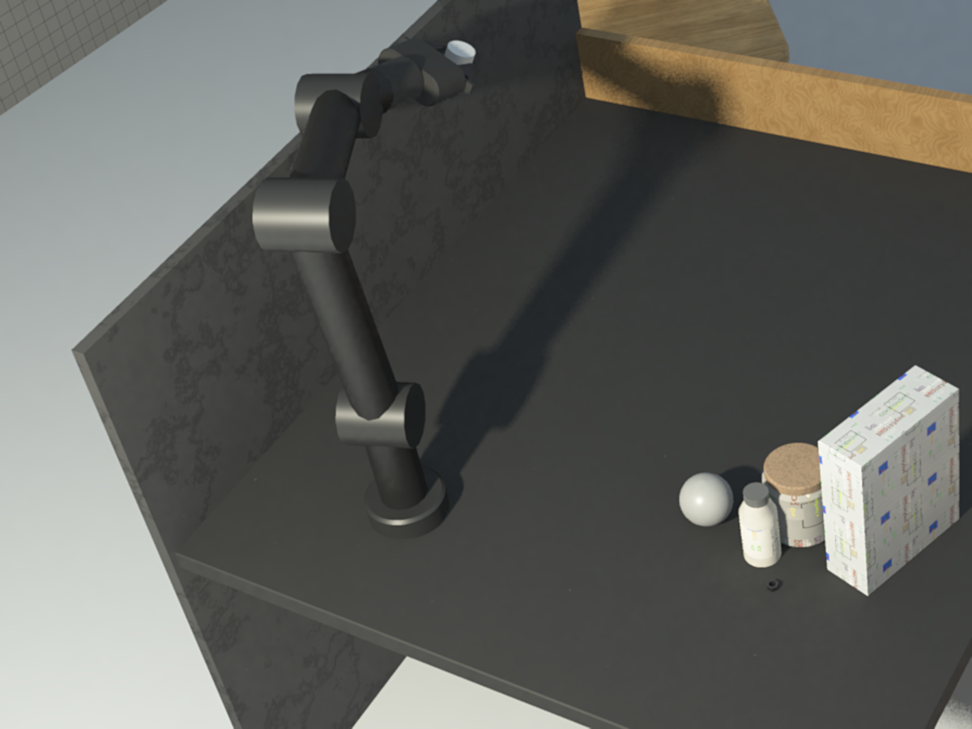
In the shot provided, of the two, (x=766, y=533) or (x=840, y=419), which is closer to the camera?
(x=766, y=533)

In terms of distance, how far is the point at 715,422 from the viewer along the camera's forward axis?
2.427 metres

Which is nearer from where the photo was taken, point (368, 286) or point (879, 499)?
point (879, 499)

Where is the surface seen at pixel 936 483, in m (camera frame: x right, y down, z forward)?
(0.532, 0.141, 2.152)

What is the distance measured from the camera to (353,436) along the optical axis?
89.20 inches

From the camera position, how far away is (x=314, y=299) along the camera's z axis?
2094mm

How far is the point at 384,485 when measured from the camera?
2.334 m

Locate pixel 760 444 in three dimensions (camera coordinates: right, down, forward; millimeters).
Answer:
(358, 104, 2382)

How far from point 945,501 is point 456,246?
93.3 cm

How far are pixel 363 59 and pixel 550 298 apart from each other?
75.66 inches

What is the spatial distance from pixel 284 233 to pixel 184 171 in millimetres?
2282

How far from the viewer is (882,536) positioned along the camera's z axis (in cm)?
212.2

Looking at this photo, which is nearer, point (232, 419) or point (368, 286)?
point (232, 419)

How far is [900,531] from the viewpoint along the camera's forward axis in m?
2.145

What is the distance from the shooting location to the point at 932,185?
107.17 inches

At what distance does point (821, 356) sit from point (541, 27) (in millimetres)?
753

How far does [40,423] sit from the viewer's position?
3623 mm
